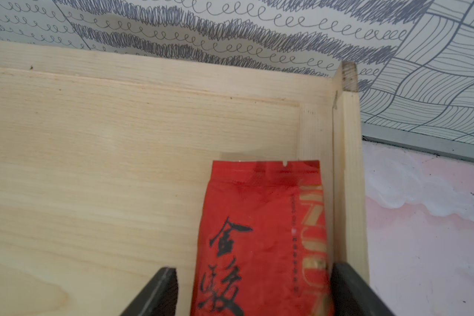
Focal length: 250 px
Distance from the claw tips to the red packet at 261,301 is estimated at 10 mm.
